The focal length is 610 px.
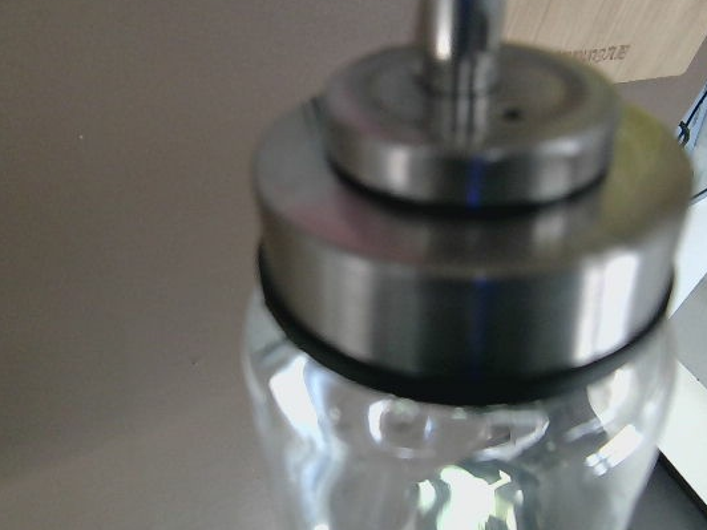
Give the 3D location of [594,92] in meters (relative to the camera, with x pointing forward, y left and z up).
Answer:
(0.358, -0.143, 0.103)

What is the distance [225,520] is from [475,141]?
0.500m

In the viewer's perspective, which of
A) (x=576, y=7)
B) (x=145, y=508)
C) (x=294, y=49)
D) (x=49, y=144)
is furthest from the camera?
(x=145, y=508)

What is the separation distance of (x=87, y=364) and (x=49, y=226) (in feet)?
0.368

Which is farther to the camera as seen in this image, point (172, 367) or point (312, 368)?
point (172, 367)

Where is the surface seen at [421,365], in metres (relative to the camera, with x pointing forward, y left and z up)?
(0.299, -0.033, -0.049)

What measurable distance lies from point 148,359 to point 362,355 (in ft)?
0.540

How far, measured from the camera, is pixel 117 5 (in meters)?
0.240

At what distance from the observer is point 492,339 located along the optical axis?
30.1 centimetres

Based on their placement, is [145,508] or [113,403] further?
[145,508]

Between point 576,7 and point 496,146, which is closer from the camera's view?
point 496,146

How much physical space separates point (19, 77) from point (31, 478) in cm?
29.6

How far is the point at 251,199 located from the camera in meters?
0.345

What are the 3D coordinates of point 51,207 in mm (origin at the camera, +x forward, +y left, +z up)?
(287, 138, 26)

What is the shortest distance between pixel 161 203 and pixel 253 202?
0.169 ft

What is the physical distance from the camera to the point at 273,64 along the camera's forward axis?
0.956 feet

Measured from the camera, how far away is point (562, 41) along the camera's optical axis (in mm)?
355

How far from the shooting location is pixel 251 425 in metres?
0.526

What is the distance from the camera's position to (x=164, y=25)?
0.254m

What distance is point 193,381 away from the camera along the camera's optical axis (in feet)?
1.440

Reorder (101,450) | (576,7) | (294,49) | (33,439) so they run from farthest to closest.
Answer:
(101,450) > (33,439) > (576,7) > (294,49)

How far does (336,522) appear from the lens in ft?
0.893

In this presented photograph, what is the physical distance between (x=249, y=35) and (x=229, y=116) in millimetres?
41
